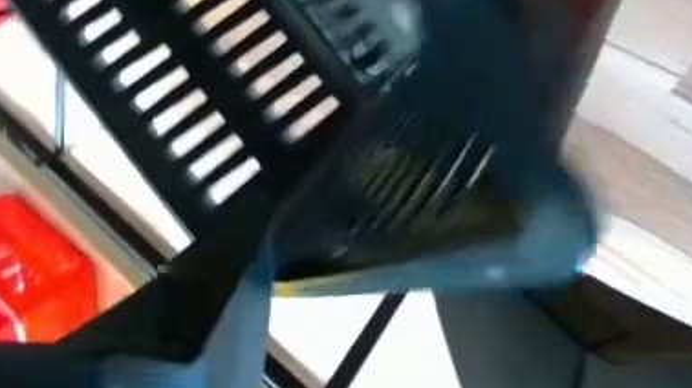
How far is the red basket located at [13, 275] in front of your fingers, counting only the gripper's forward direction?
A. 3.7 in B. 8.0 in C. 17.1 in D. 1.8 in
B
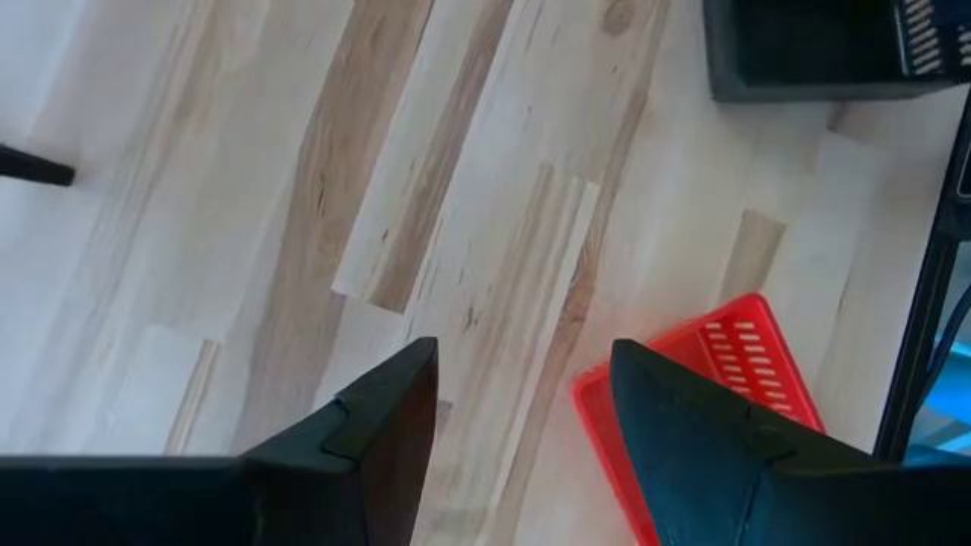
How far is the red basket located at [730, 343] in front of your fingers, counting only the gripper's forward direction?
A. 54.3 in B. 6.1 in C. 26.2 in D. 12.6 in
B
